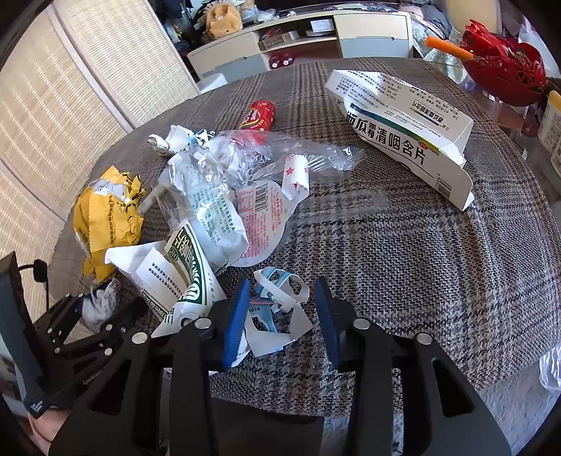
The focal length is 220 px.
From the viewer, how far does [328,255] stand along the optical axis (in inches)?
5.55

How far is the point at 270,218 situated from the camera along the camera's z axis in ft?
0.48

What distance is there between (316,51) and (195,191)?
1638mm

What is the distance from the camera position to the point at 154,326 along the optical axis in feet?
0.50

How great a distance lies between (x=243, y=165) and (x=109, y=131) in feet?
2.57

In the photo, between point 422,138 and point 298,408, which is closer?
point 298,408

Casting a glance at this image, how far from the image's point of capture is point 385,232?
13.6 cm

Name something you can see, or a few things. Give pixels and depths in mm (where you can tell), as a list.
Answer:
- red tube [259,114]: 219 mm
- torn white-and-green box [175,277]: 132 mm
- long white medicine box [403,129]: 133 mm
- red basket [505,70]
- torn blue-and-white cardboard scrap [276,308]: 113 mm

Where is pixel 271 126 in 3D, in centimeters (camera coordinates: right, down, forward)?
(-1.0, -12.0, 22.8)

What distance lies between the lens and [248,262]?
0.460 feet

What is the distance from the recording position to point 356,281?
0.414 feet

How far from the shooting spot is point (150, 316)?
15.8cm

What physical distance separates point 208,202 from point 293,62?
153.9cm

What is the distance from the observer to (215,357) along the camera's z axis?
62mm

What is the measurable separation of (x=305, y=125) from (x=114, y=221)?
0.742 feet

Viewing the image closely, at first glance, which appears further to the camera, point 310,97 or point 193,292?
point 310,97

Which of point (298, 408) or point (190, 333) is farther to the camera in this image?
point (298, 408)

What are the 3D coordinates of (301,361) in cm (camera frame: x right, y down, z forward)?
(1.3, 7.8, 11.2)
